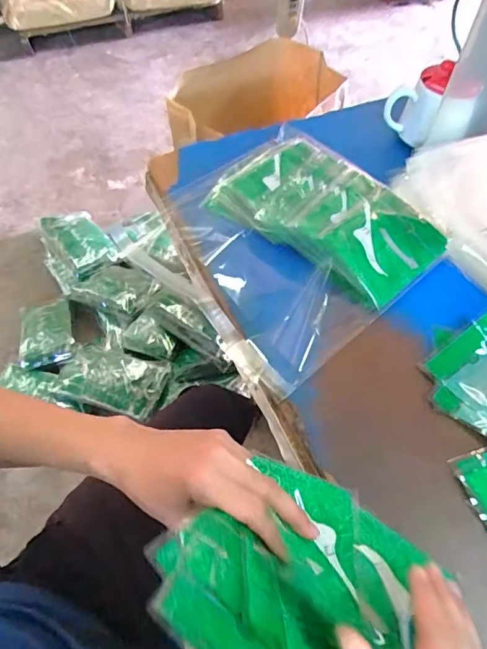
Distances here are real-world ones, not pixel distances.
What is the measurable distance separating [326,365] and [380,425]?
7.7 cm

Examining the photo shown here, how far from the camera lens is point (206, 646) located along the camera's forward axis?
0.25 meters

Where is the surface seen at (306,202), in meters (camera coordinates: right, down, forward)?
(0.075, -0.147, 0.551)

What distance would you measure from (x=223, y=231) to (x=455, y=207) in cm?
34.7

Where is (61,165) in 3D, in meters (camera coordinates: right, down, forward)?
(-0.706, -0.617, 1.785)

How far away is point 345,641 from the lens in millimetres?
265

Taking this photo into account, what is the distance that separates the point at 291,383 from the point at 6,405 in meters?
0.26

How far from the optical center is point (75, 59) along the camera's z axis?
208.9cm

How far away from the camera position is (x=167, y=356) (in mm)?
1247

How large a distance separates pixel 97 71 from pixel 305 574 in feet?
8.20

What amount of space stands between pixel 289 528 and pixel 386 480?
4.53 inches

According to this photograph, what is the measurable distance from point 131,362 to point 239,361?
0.78m

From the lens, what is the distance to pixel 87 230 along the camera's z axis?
1452mm

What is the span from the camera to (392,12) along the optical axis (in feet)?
7.52

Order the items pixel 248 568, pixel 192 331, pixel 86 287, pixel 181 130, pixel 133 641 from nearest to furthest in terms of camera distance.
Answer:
pixel 248 568, pixel 133 641, pixel 181 130, pixel 192 331, pixel 86 287

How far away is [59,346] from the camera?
4.121 ft

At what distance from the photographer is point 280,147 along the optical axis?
61.0cm

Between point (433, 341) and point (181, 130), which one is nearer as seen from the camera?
point (433, 341)

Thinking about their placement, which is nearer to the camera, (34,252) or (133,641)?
(133,641)

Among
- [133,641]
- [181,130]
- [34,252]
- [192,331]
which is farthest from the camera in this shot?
[34,252]

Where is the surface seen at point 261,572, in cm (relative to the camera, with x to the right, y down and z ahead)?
(1.2, 16.2, 30.1)

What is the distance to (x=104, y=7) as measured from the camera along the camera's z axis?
2114mm

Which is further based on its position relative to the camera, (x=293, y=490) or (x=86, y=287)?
(x=86, y=287)
